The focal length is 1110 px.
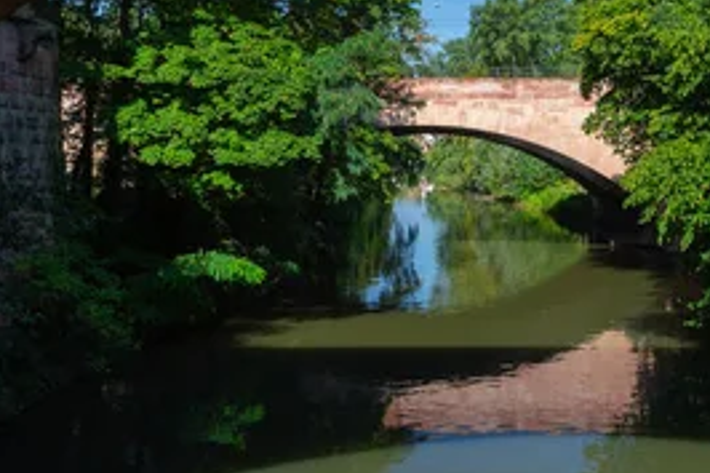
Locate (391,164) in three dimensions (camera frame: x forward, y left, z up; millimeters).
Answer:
(17037, -558, 1105)

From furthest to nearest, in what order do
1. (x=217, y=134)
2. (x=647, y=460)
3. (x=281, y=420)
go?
(x=217, y=134) > (x=281, y=420) > (x=647, y=460)

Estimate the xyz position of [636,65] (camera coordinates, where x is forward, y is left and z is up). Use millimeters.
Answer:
(12259, -3187, 1930)

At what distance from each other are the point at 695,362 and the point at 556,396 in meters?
2.23

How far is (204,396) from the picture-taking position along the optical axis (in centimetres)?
1089

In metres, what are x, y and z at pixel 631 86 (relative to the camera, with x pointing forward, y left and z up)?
(12.67, -3.23, 1.74)

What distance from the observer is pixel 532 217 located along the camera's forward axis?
3584cm

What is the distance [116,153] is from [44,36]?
9.25 feet

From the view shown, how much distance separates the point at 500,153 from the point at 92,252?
37.2 m

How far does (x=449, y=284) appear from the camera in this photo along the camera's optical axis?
19757 mm

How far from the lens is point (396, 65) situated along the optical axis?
14500mm

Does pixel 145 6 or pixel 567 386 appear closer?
pixel 567 386

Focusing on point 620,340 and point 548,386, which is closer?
point 548,386

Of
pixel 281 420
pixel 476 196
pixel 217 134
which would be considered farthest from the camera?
pixel 476 196

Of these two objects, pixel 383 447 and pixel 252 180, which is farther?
pixel 252 180

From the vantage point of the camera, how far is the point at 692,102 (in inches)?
454

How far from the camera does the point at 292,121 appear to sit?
12.8m

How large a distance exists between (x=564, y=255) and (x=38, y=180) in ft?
51.9

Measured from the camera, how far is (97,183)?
14001 mm

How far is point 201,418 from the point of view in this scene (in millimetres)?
10107

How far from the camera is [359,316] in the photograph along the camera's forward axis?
1560 centimetres

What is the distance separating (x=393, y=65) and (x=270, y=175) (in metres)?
2.24

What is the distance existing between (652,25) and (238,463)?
246 inches
